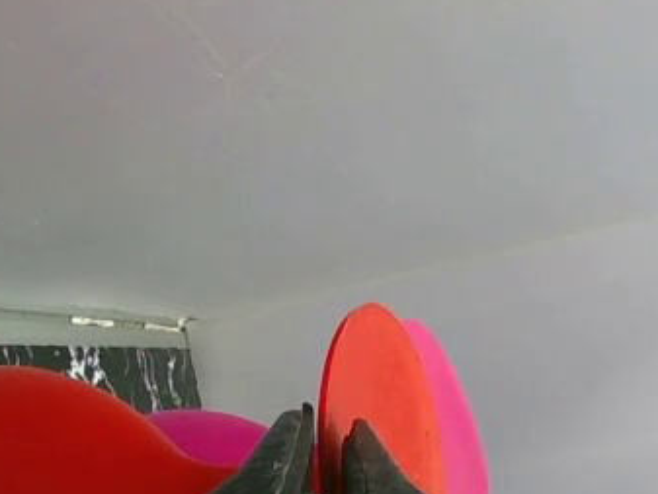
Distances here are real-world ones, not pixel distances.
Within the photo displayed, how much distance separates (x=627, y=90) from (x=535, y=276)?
0.45 meters

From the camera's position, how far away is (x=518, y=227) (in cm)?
78.4

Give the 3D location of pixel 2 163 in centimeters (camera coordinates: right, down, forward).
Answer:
(-14.5, -3.7, 34.6)

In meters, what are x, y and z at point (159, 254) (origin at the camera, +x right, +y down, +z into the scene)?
(-0.124, 0.006, 0.561)

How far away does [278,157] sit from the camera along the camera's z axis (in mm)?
426

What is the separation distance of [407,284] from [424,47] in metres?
0.60

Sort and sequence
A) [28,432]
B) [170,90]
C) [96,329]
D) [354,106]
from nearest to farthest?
[28,432]
[170,90]
[354,106]
[96,329]

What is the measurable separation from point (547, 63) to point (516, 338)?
21.19 inches

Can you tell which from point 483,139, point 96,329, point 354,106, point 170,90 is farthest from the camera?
point 96,329

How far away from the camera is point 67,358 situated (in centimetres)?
65.7

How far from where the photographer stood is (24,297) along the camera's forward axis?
57.5 centimetres

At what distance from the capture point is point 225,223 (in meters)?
0.52

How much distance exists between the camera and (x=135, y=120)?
33.8cm

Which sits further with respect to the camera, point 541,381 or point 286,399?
point 286,399

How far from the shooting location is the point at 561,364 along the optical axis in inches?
33.87

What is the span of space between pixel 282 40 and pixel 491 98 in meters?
0.15

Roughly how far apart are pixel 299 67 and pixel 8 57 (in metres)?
0.12

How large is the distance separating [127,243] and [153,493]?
1.164 feet

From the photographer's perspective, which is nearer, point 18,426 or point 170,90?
point 18,426

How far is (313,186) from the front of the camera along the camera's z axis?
1.602 ft

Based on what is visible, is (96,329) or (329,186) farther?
(96,329)

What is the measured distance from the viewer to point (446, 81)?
1.246 ft

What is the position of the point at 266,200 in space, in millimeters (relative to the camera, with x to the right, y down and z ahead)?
(-39, -29, 492)
